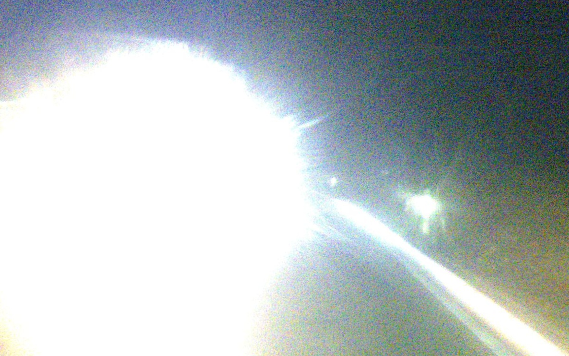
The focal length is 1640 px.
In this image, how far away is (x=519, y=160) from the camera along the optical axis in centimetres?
4182

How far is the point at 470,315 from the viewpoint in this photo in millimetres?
16444

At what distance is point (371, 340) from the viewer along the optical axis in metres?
14.1

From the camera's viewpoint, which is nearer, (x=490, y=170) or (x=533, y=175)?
(x=533, y=175)

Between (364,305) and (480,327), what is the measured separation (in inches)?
95.4

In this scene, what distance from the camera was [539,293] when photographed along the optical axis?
17.6 metres

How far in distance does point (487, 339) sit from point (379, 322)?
1.72 metres

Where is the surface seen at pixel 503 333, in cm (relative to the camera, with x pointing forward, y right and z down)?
(1481, 198, 140)

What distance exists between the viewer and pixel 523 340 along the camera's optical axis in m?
14.0

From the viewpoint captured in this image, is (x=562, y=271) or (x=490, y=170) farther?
(x=490, y=170)

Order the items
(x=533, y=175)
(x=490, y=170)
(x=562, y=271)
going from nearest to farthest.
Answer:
(x=562, y=271) < (x=533, y=175) < (x=490, y=170)

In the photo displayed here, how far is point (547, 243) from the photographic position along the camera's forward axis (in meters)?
24.0

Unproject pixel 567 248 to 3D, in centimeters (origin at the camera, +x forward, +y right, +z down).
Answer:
(2220, 383, 96)

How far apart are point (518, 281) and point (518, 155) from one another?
24.6 m

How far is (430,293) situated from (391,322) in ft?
12.7

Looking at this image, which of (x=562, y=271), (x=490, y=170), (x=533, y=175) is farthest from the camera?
(x=490, y=170)

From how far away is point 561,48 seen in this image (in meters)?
44.0

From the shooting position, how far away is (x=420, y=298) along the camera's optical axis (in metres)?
18.5

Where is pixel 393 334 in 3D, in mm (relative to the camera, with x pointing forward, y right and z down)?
(14693, 975, 1388)

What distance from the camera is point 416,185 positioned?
33572 millimetres

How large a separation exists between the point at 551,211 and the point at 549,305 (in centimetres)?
1209

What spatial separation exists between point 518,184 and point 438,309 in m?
18.1
